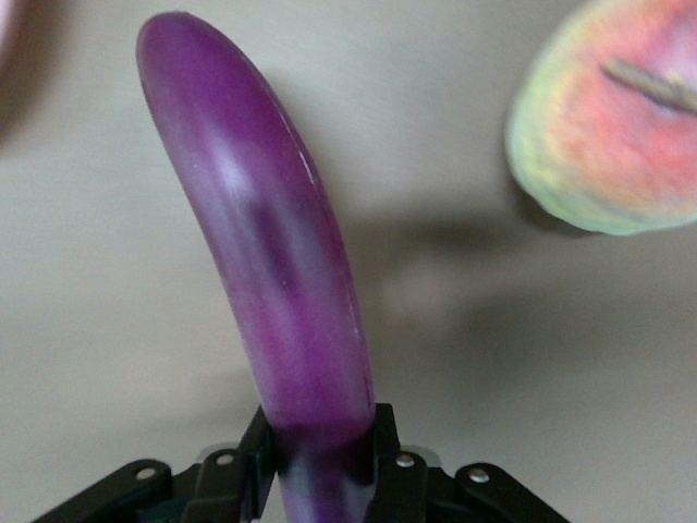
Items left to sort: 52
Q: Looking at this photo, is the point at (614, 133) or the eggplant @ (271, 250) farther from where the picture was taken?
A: the point at (614, 133)
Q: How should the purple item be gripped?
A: Gently but firmly, without squeezing
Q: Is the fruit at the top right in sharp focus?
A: No, it's slightly blurry
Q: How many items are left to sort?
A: There are 52 items left to sort.
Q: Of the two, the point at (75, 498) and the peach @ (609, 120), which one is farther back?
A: the peach @ (609, 120)
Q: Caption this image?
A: A black gripper holds a shiny purple eggplant above a pale surface.
